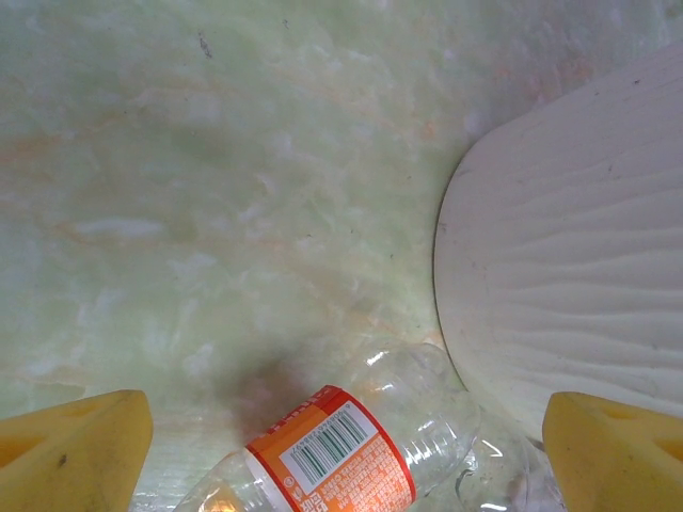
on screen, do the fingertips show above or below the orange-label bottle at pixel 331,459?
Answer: above
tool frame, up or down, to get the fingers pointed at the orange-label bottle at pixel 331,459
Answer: down
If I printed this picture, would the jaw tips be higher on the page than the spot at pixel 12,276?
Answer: no
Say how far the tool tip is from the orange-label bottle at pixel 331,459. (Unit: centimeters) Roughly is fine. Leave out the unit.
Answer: 6
